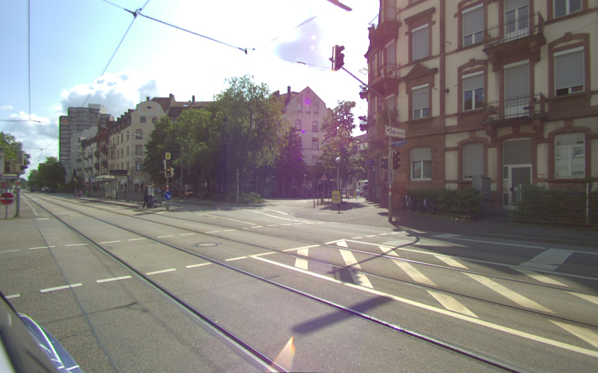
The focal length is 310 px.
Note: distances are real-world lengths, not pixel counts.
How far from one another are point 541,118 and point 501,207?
448cm

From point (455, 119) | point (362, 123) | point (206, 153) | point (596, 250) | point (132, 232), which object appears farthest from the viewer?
point (362, 123)

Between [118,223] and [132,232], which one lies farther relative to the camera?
[118,223]

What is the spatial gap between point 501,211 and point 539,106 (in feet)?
17.1

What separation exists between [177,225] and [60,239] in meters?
4.14

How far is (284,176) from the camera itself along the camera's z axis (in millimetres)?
50569

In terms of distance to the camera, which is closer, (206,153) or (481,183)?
(481,183)

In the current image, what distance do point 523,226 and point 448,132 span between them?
8141 millimetres

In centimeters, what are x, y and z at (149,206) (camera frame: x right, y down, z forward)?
(-1014, 142, 2170)

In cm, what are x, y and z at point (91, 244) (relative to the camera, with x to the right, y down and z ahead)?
(-539, 152, 825)

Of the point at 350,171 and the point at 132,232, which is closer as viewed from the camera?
the point at 132,232

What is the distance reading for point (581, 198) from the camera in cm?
1059

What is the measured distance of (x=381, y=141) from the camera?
2175 cm

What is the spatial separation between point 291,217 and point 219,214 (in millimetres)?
3974

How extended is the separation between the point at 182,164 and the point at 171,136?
10845 mm

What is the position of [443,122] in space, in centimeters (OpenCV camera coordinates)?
(870, -358, 1812)

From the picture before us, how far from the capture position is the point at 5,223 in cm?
1293

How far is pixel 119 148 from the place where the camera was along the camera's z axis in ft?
246

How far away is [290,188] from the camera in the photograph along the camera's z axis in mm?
58629

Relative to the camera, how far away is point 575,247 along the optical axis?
770 cm

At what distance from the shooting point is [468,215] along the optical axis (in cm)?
1330

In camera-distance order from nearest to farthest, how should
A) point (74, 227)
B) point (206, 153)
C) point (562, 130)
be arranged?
point (74, 227)
point (562, 130)
point (206, 153)

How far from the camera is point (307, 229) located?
35.5 ft
